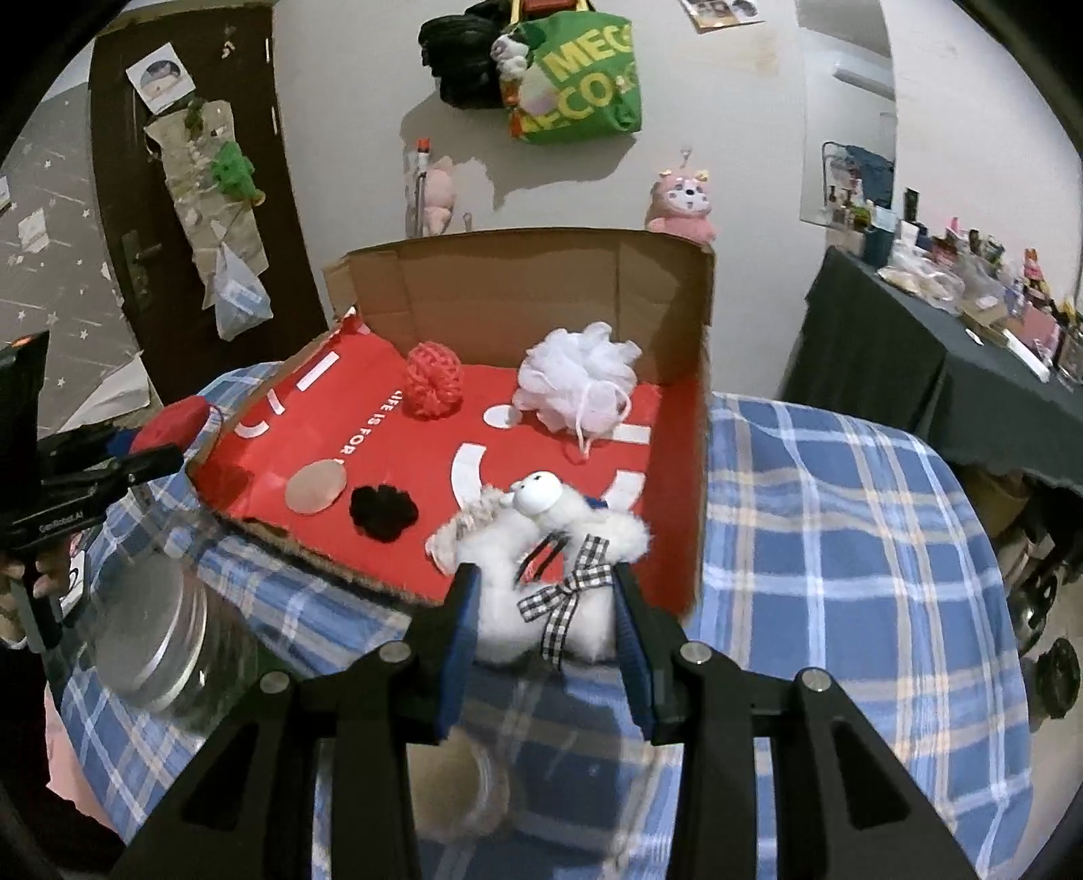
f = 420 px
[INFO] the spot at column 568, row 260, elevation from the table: 10.8 centimeters
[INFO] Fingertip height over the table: 8.6 centimeters
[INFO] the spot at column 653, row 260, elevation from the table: 11.3 centimeters
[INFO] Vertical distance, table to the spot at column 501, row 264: 10.4 centimeters
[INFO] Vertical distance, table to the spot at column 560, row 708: 0.0 centimeters
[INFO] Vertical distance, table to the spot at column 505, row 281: 8.8 centimeters
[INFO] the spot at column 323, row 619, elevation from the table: 0.0 centimeters
